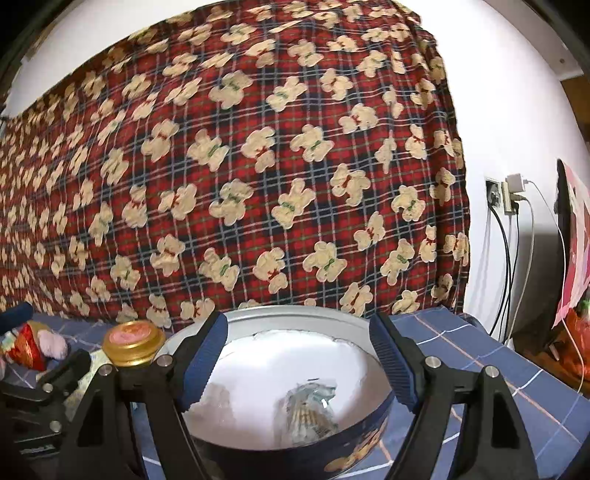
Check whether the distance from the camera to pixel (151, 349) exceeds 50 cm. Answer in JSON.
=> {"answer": false}
